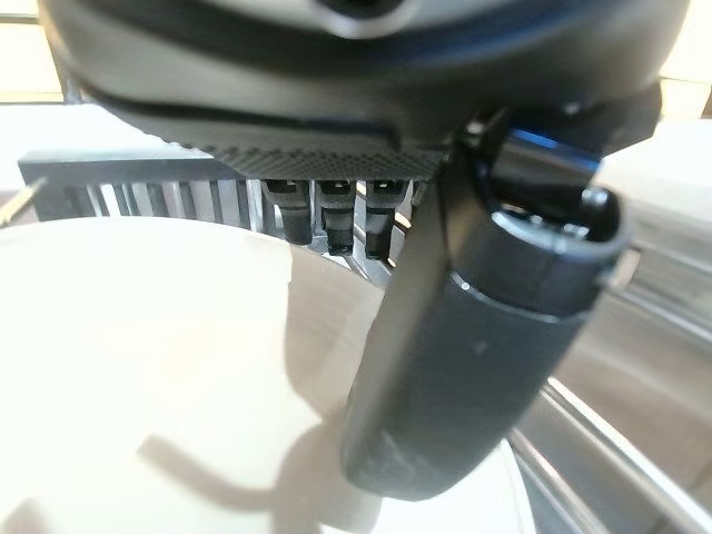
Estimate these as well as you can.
**Question:** Hey, which is nearer the camera, pixel 444,29 or pixel 412,396? Tell me briefly.
**Answer:** Pixel 444,29 is closer to the camera.

**Question:** Estimate the camera's range to pixel 140,49. Roughly is fine. Tell me briefly.
**Answer:** Its depth is about 4 centimetres.

**Question:** Nearer to camera: pixel 422,348, or pixel 282,290? Tell me briefly.
**Answer:** That would be pixel 422,348.

